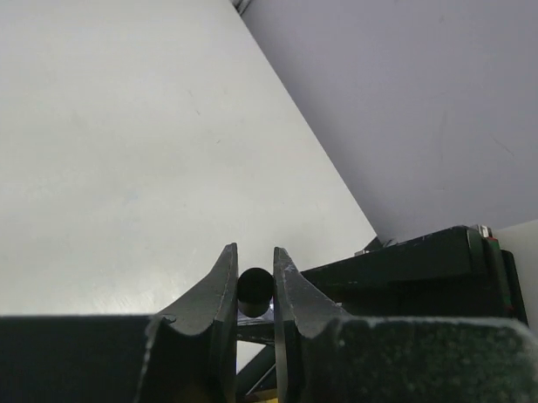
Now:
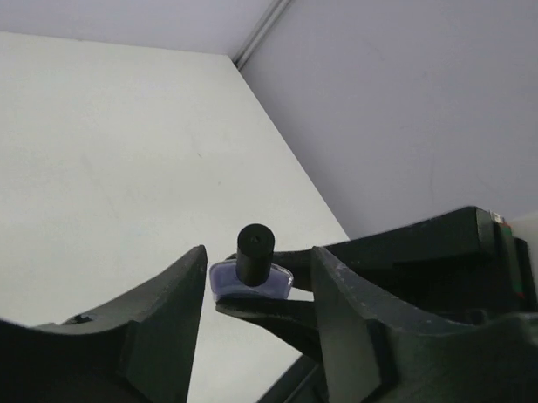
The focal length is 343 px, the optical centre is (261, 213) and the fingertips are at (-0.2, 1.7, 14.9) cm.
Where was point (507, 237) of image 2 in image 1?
[496, 251]
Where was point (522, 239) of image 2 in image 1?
[509, 251]
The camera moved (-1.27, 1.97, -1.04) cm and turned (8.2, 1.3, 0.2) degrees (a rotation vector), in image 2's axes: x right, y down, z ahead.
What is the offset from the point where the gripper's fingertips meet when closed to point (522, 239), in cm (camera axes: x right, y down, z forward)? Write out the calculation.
Same point in image 1: (509, 251)
Lens distortion: small
Corrected for the turn = (509, 251) rotated by (-8.2, -1.3, -0.2) degrees = (504, 300)
Disparity in y = 300 - 239 = 61 px
Pixels from centre = 300 - 213 = 87 px
Depth = (focal length * move down - pixels from centre * move ahead) / disparity = (343 * 1.97 - 87 * (-1.04)) / 61 = (675.71 - (-90.48)) / 61 = 766.19 / 61 = 12.6 cm
Right of the camera = (x - centre x) * depth / focal length = (522 - 261) * 12.6 / 343 = 9.6 cm
Down from the camera = (y - centre y) * depth / focal length = (239 - 213) * 12.6 / 343 = 1.0 cm
Offset = (right, down, depth) - fingertips = (9.6, 1.0, 12.6) - (-0.2, 1.7, 14.9) = (9.8, -0.7, -2.3) cm
Is that point where the fingertips would close? no
